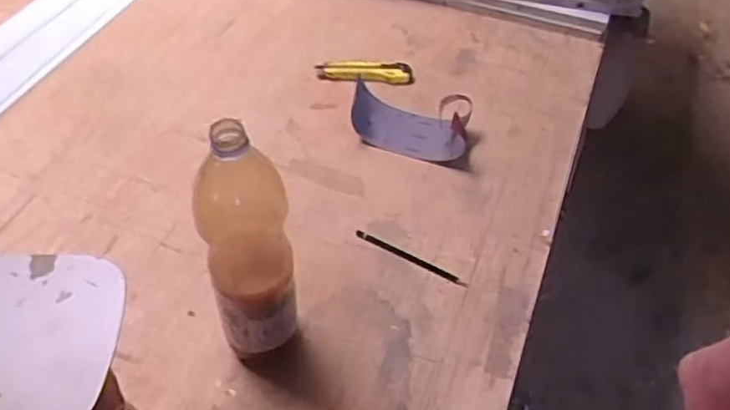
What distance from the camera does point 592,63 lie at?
112.0 cm

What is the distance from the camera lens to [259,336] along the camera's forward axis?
2.305ft

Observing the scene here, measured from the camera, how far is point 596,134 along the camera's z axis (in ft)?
6.78

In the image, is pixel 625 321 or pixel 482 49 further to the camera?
pixel 625 321

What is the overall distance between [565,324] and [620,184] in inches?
19.97

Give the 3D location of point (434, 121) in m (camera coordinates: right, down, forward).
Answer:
(0.110, -0.132, 1.023)

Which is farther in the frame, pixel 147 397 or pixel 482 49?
pixel 482 49

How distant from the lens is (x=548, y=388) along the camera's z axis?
1629 millimetres

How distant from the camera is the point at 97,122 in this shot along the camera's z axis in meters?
1.03

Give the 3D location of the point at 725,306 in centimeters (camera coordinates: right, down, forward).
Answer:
(100.5, 28.2, 181.8)

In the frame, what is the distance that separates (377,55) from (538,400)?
37.89 inches

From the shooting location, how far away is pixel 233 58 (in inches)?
45.56

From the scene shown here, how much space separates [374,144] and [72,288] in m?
0.63

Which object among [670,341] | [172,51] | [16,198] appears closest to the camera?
[16,198]

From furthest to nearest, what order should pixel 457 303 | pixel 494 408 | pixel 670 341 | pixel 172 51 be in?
pixel 670 341 → pixel 172 51 → pixel 457 303 → pixel 494 408

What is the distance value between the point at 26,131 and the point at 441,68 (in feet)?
2.25

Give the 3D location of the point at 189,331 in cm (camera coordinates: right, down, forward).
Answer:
(-21.2, 15.2, 79.0)

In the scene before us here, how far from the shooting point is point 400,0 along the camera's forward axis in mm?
1240

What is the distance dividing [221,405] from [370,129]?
47.9cm

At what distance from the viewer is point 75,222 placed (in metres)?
0.89

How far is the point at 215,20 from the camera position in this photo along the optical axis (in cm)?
120.7

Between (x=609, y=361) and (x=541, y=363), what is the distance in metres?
0.18

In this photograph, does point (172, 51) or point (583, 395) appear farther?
point (583, 395)
